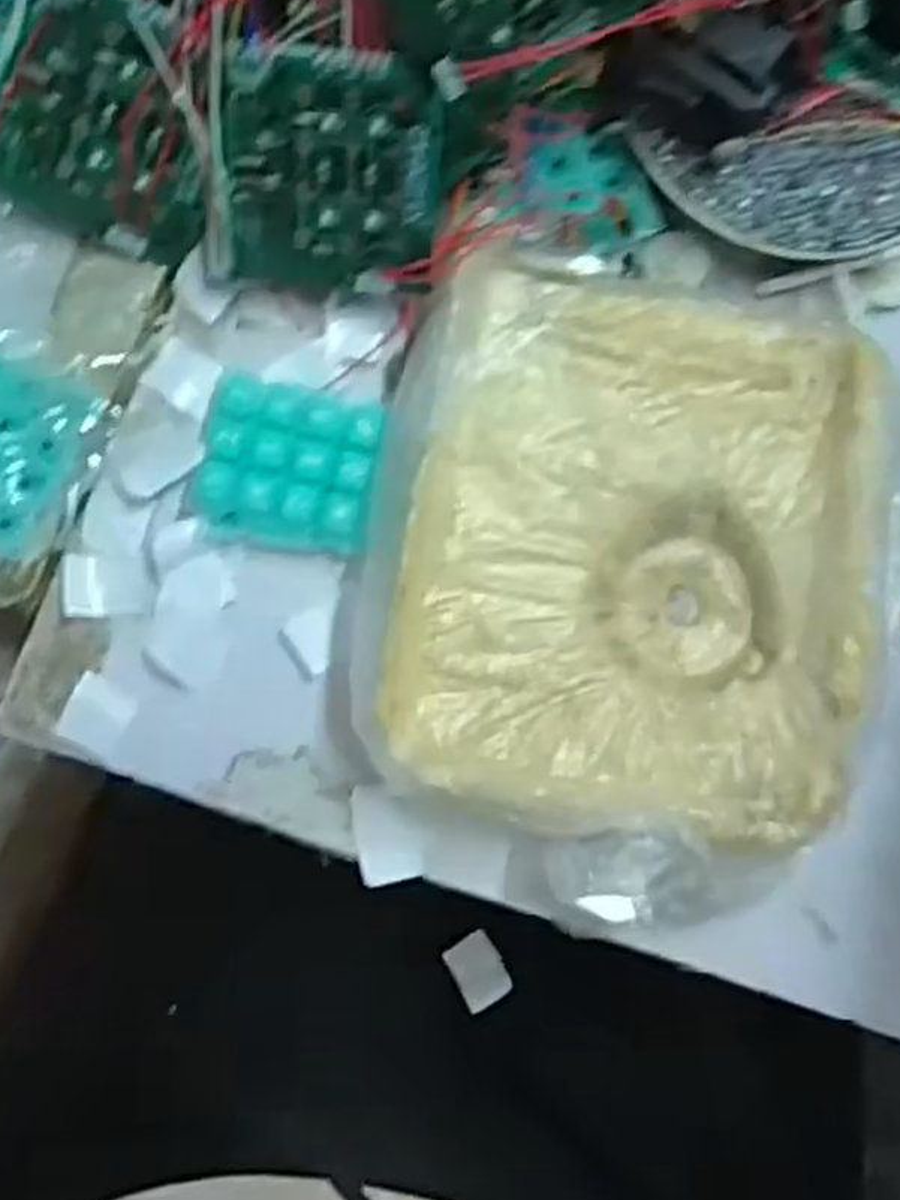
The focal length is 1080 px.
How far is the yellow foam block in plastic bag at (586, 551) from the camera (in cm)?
35.6
